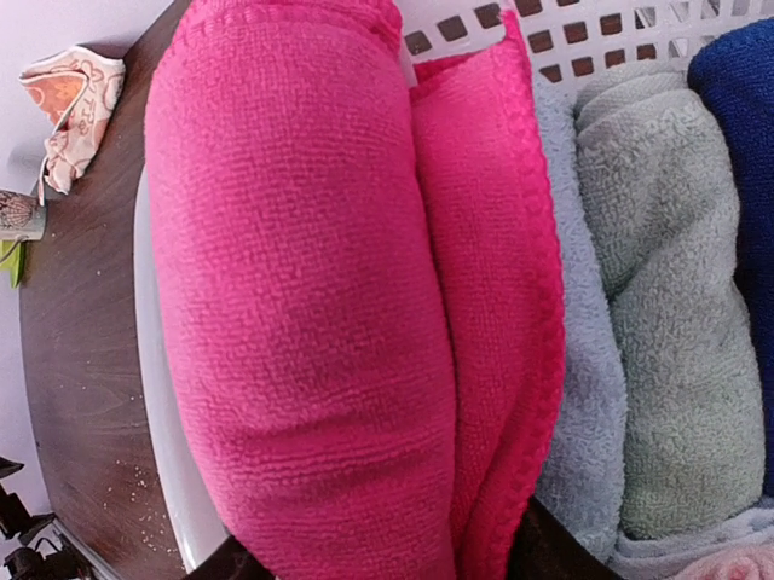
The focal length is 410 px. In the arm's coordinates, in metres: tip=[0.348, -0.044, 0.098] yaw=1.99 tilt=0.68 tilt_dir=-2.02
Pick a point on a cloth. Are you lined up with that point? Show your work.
Cloth: at (654, 166)
Where the gripper would land if lowered vertically: (493, 424)
Gap right in the picture ≈ 0.064 m
Gap up in the picture ≈ 0.081 m
Picture right, in the arm's axes = (cos(yaw), sin(yaw)) = (cos(1.99), sin(1.99)) = (-0.407, 0.913)
Picture up, in the arm's axes = (-sin(yaw), cos(yaw)) = (-0.913, -0.407)
Move = gap right × picture right + gap up × picture up = 0.064 × (-0.407, 0.913) + 0.081 × (-0.913, -0.407) = (-0.100, 0.025) m
New position = tip + move = (0.348, -0.044) + (-0.100, 0.025) = (0.248, -0.019) m
Length of the move = √((-0.100)² + 0.025²) = 0.103 m
Lined up (within 0.02 m)? 0.103 ≥ 0.02, so no
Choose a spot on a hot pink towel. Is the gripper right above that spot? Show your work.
Hot pink towel: at (498, 262)
Where the gripper would land if lowered vertically: (493, 424)
Gap right in the picture ≈ 0.028 m
Gap up in the picture ≈ 0.056 m
Picture right, in the arm's axes = (cos(yaw), sin(yaw)) = (cos(1.99), sin(1.99)) = (-0.407, 0.913)
Picture up, in the arm's axes = (-sin(yaw), cos(yaw)) = (-0.913, -0.407)
Move = gap right × picture right + gap up × picture up = 0.028 × (-0.407, 0.913) + 0.056 × (-0.913, -0.407) = (-0.063, 0.003) m
New position = tip + move = (0.348, -0.044) + (-0.063, 0.003) = (0.285, -0.041) m
Length of the move = √((-0.063)² + 0.003²) = 0.063 m
Lined up (within 0.02 m)? 0.063 ≥ 0.02, so no
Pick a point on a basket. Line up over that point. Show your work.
Basket: at (576, 39)
Where the gripper would land if lowered vertically: (493, 424)
Gap right in the picture ≈ 0.051 m
Gap up in the picture ≈ 0.120 m
Picture right, in the arm's axes = (cos(yaw), sin(yaw)) = (cos(1.99), sin(1.99)) = (-0.407, 0.913)
Picture up, in the arm's axes = (-sin(yaw), cos(yaw)) = (-0.913, -0.407)
Move = gap right × picture right + gap up × picture up = 0.051 × (-0.407, 0.913) + 0.120 × (-0.913, -0.407) = (-0.130, -0.002) m
New position = tip + move = (0.348, -0.044) + (-0.130, -0.002) = (0.218, -0.046) m
Length of the move = √((-0.130)² + (-0.002)²) = 0.130 m
Lined up to begin with (within 0.02 m)? 0.130 ≥ 0.02, so no
